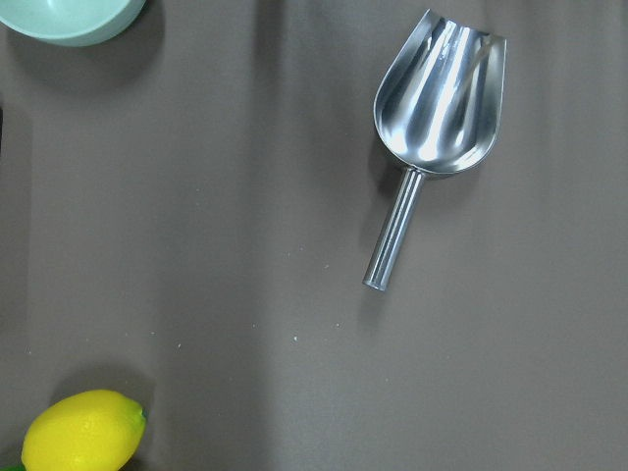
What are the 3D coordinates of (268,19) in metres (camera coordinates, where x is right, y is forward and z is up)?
(-0.040, 0.391, 0.185)

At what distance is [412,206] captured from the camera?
0.34 m

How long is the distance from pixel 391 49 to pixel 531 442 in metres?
0.35

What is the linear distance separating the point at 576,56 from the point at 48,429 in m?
0.51

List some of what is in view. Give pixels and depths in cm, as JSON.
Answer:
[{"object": "steel scoop", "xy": [437, 98], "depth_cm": 36.8}]

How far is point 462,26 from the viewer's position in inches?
15.07

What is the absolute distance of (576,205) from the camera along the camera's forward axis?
38.6 cm

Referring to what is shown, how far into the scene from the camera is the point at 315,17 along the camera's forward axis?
391 mm

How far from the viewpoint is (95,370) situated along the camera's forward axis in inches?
14.97

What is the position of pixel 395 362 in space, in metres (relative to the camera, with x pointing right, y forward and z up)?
(0.068, 0.382, -0.108)

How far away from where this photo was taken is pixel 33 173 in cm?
38.5

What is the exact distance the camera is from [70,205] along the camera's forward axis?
1.262ft

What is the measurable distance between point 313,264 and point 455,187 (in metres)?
0.14

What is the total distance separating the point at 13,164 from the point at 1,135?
0.088 ft

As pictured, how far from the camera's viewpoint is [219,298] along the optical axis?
38.3 centimetres
